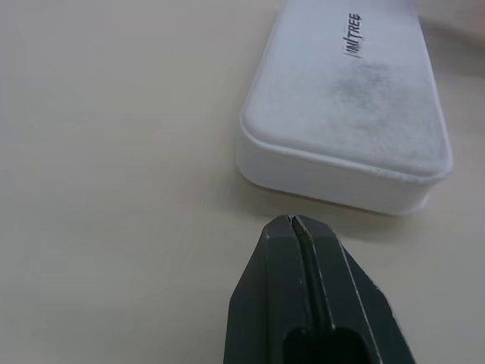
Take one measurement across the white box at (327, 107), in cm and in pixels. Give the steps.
True span ≈ 7.7 cm
Edge pixels: (243, 107), (440, 107)
Span in the image = 440 - 243 = 197 px
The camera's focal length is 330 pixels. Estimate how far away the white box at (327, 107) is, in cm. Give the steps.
Depth = focal length · true span / span in the image = 330 · 7.7 / 197 = 12.9 cm
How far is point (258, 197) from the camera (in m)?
0.135
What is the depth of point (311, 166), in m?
0.115
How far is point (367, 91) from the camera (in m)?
0.129
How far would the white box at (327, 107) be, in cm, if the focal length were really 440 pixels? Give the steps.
Depth = focal length · true span / span in the image = 440 · 7.7 / 197 = 17.2 cm
